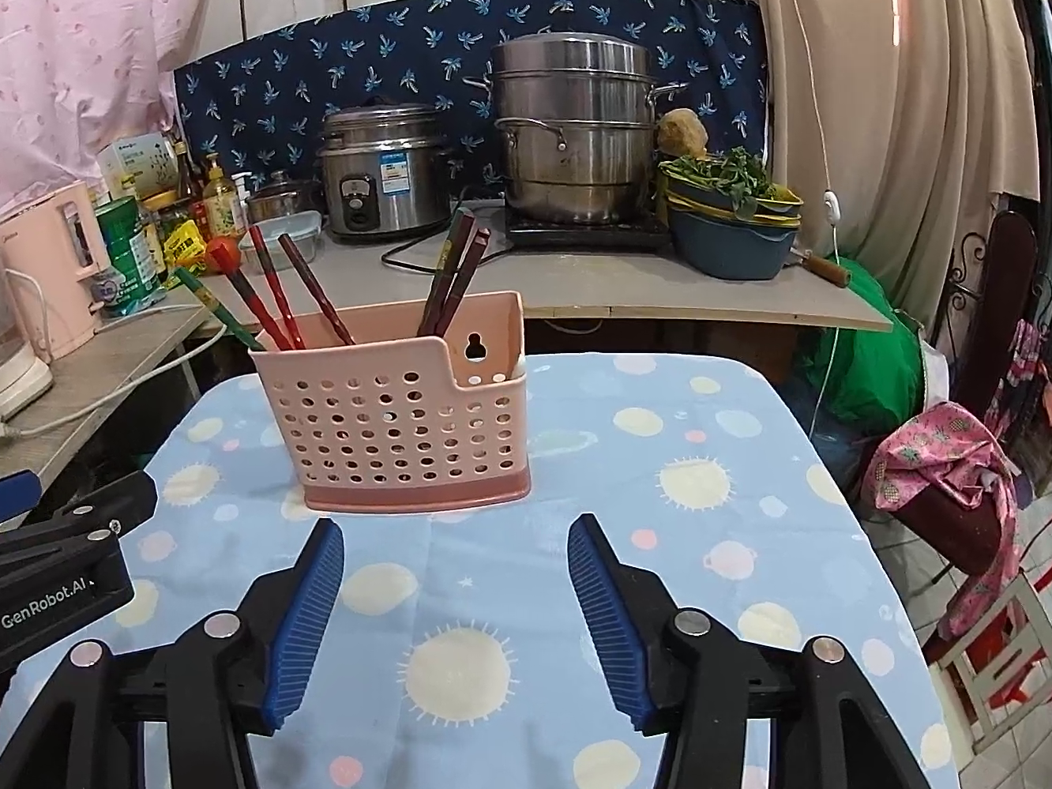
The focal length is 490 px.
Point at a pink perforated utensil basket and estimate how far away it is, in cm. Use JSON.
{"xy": [397, 420], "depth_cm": 32.9}
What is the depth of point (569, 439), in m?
0.42
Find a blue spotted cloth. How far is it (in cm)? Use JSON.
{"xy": [257, 103], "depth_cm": 96.2}
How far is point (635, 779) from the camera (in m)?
0.19
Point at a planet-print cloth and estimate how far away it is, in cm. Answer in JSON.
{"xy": [459, 752], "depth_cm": 21.6}
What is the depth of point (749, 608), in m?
0.26
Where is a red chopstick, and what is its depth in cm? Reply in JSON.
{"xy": [305, 267], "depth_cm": 32.6}
